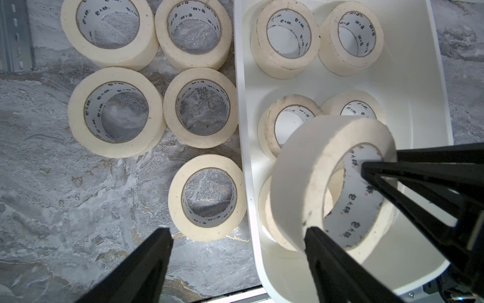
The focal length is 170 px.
**Question:** Which gripper-frame move puts the fingers right at the cream art tape roll at [81, 13] in cm? A rough figure will do. Answer in JSON. Use signs: + is right and down and forward.
**Answer:** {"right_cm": -22, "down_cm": -13, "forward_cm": 22}

